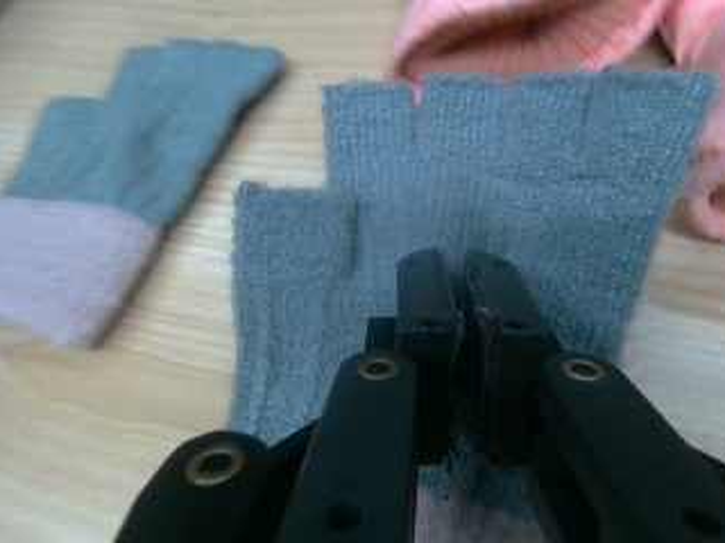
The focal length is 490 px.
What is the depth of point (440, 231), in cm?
10.0
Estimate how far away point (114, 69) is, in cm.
25.8
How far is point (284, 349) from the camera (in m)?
0.107
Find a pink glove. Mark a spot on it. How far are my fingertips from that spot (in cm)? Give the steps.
Where the fingertips would meet: at (441, 299), depth ≈ 11.2 cm
Pink glove: at (504, 39), depth ≈ 17.9 cm
Forward = object depth - fingertip depth = 17.9 - 11.2 = 6.7 cm
Right of the fingertips ≈ 2.8 cm
Down from the fingertips ≈ -9.1 cm
Total distance = sqrt(forward^2 + right^2 + down^2) = sqrt(6.7^2 + 2.8^2 + (-9.1)^2) = 11.6 cm
